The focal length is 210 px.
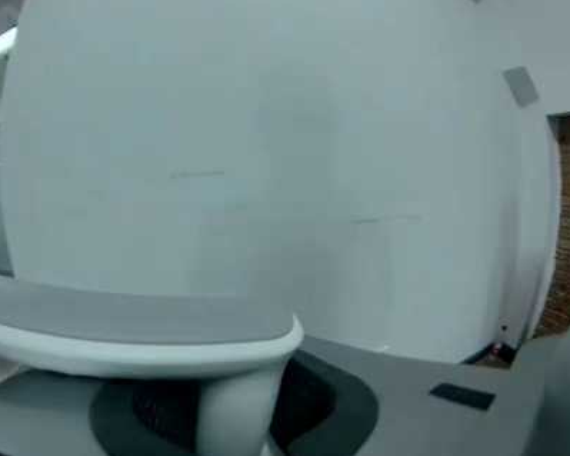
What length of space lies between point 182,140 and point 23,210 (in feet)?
1.81

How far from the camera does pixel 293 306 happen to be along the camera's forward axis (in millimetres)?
626

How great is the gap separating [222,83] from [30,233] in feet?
2.37

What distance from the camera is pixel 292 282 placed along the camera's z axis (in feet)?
2.01

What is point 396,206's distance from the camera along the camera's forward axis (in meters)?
0.67

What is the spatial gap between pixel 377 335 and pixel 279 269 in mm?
468

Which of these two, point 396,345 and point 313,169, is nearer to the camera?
point 313,169

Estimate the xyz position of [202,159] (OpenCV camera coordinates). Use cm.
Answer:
(-19.9, -17.2, 49.0)

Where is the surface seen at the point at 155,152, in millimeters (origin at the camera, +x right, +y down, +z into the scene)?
(-314, -193, 451)

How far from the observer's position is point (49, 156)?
35.1 centimetres

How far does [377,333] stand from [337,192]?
0.52 meters

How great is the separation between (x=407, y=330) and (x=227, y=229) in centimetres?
78.1

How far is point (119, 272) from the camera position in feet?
1.54

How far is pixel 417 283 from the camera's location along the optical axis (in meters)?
0.75

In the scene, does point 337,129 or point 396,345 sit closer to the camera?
point 337,129

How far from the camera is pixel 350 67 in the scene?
0.56 m

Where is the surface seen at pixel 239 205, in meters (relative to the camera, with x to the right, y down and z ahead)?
(-0.114, -0.058, 0.536)

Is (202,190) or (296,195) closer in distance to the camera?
(202,190)

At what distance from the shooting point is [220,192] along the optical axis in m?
0.52

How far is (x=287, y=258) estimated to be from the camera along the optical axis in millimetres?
596

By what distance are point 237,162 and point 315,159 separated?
0.20 m
